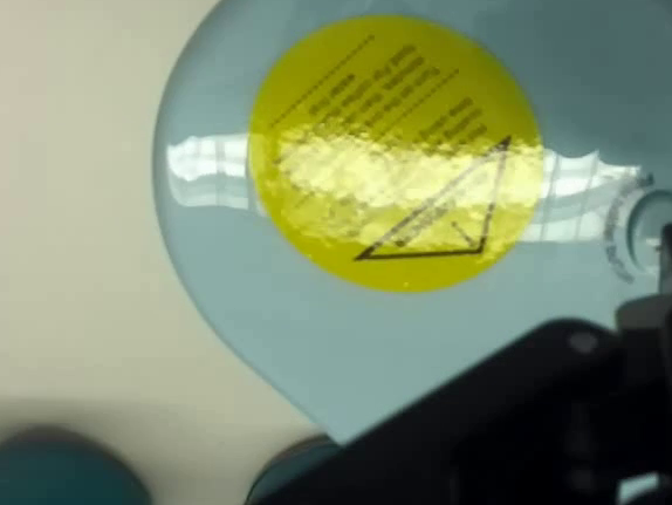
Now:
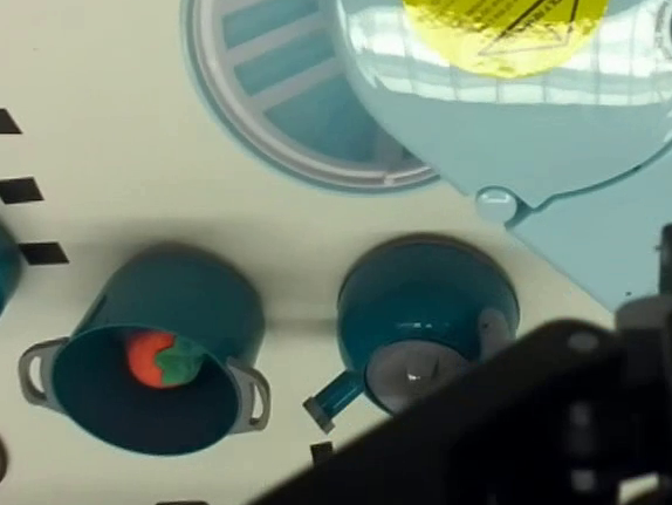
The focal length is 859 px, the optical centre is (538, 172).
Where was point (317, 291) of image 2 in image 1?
[220, 494]
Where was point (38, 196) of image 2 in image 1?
out of view
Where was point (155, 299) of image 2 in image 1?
[8, 503]
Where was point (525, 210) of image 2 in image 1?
hidden
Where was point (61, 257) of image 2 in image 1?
out of view
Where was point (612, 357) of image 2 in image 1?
on the gripper
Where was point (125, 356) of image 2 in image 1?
out of view
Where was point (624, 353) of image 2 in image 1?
on the gripper
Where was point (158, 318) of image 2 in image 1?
out of view
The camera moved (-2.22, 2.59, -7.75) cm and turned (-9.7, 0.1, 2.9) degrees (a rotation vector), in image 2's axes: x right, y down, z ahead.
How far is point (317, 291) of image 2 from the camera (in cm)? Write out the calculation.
Match in image 1: (220, 494)
Lens distortion: small
With the camera's turn undone = (220, 494) rotated by (9.7, -0.1, -2.9) degrees = (246, 351)
Parallax in x = 246 - 317 = -71 px
Pixels from centre = 246 - 538 = -292 px
Depth = (focal length * move right - pixels from centre * move ahead) / parallax = (859 * (-2.22) - (-292) * (-7.75)) / (-71) = (-1906.98 - 2263) / (-71) = -4169.98 / (-71) = 58.7 cm
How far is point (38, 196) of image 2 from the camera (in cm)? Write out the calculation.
Match in image 1: out of view, so can't triangulate
Estimated depth ≈ 54.8 cm
